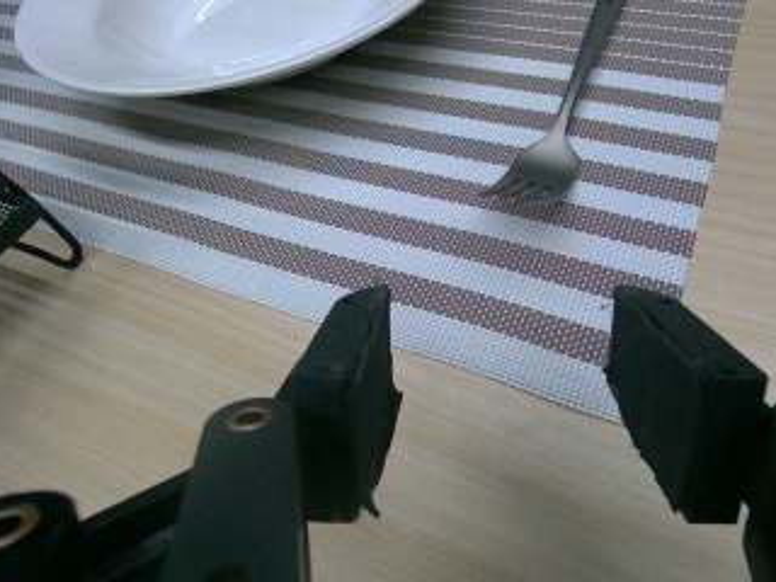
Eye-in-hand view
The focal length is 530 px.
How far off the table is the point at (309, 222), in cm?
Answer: 0.0 centimetres
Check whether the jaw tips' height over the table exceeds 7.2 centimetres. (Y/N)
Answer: N
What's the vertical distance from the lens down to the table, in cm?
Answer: 13.7 centimetres
